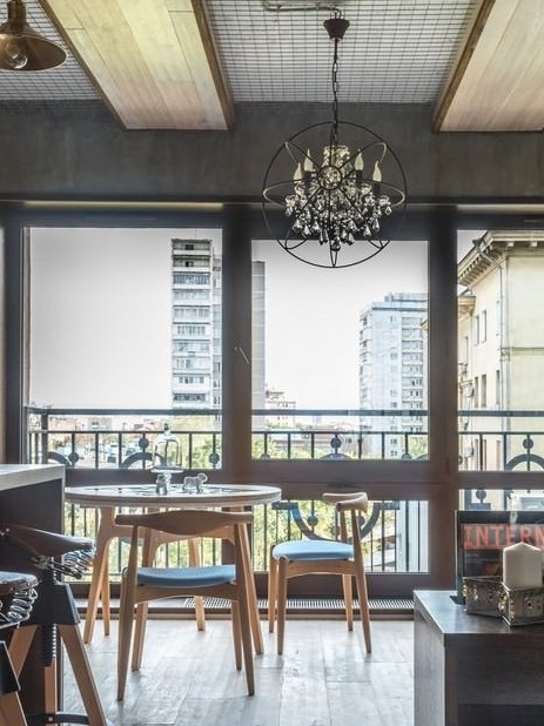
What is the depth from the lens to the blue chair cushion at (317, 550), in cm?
508.6
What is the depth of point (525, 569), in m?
2.834
